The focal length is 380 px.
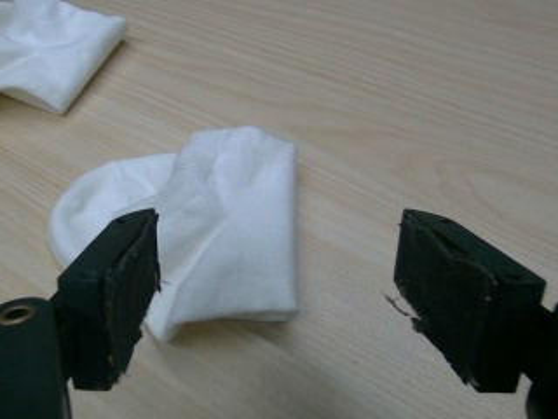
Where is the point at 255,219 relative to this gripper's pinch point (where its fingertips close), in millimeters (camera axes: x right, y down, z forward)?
(-8, -3, 41)

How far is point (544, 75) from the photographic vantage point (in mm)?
245

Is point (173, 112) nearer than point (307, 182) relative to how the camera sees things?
No

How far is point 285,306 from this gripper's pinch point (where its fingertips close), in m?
0.039

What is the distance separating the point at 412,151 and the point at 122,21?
18.3cm

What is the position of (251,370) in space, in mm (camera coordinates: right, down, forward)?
(-10, 57, 133)

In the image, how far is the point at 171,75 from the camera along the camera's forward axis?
8.90 inches

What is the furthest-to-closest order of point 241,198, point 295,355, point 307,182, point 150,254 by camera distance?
1. point 307,182
2. point 241,198
3. point 295,355
4. point 150,254

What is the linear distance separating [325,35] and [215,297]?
201mm

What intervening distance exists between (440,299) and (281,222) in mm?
80

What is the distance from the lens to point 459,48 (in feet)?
0.848

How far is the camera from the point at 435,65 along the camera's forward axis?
245mm

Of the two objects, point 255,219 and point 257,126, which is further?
point 257,126

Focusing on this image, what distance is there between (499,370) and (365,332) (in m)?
0.074

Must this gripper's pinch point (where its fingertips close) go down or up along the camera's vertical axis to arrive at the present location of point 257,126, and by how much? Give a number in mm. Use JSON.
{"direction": "up", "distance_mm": 51}

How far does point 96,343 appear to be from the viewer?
0.065 metres

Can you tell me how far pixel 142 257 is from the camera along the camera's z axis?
0.081 metres

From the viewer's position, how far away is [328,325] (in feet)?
0.475

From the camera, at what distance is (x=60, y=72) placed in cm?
20.3

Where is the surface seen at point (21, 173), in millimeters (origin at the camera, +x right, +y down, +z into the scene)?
(-127, -18, 176)

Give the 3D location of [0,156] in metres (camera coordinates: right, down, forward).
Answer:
(-0.143, -0.028, 0.182)

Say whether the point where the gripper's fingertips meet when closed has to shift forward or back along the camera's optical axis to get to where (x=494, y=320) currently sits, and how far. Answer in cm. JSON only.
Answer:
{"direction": "back", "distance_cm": 4.3}

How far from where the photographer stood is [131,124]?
200 mm

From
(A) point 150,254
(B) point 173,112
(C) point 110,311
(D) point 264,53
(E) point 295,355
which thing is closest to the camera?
(C) point 110,311

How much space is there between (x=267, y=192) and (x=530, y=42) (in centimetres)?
22.5

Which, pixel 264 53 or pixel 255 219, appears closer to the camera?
pixel 255 219
